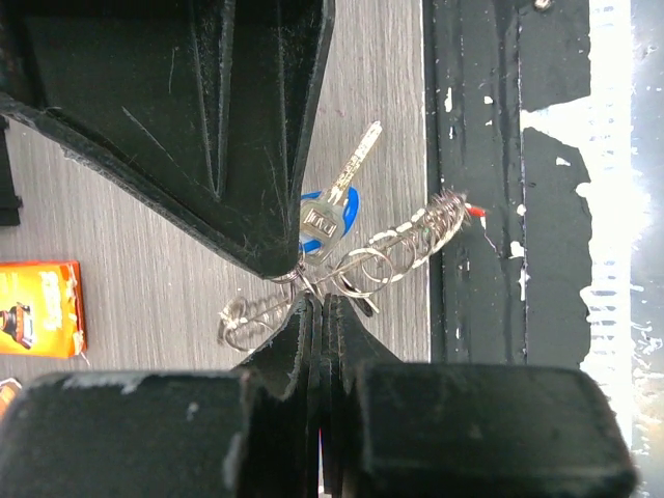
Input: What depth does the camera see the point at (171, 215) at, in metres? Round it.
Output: 0.10 m
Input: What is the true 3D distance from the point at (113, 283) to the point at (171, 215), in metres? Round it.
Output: 0.38 m
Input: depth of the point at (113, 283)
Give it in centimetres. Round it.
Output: 42 cm
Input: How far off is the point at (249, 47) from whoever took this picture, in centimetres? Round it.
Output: 9 cm
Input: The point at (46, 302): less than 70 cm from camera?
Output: yes
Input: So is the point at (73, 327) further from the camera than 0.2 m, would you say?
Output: yes
